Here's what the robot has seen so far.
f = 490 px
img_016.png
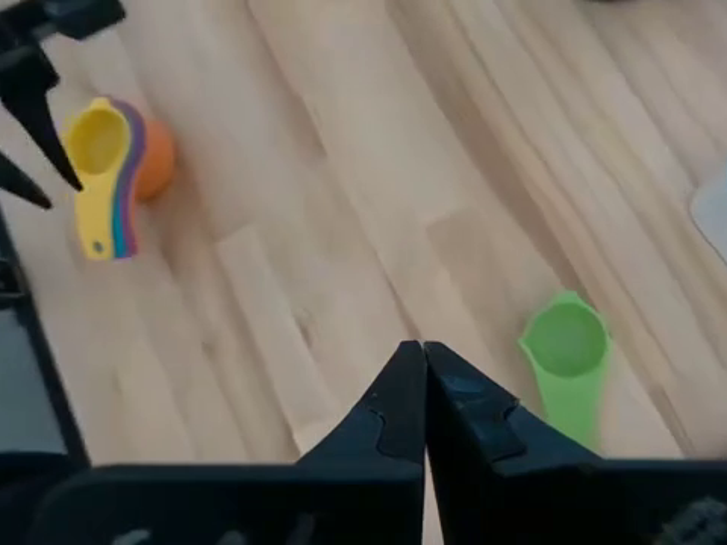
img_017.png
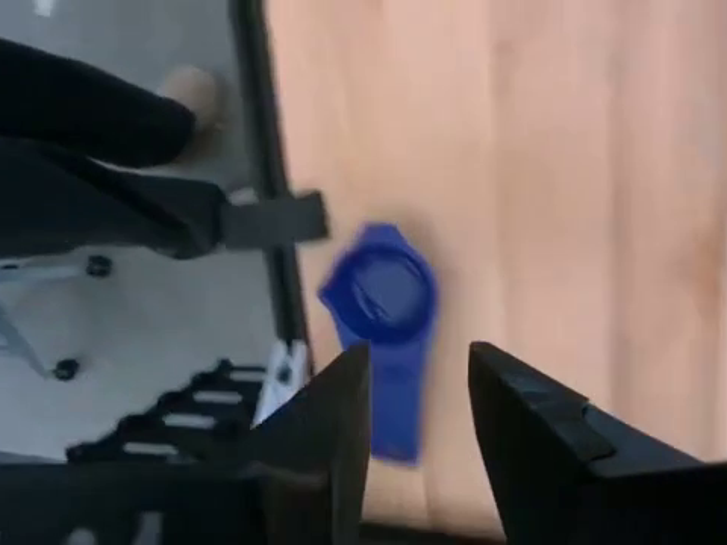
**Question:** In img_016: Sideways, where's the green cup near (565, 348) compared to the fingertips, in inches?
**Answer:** right by 5.3

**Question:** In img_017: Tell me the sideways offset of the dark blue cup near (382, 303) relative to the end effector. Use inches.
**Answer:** left by 0.4

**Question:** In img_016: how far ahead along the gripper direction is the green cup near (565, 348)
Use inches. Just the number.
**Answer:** 9.6

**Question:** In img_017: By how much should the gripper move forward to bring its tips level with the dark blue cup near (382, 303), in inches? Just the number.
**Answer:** 4.8

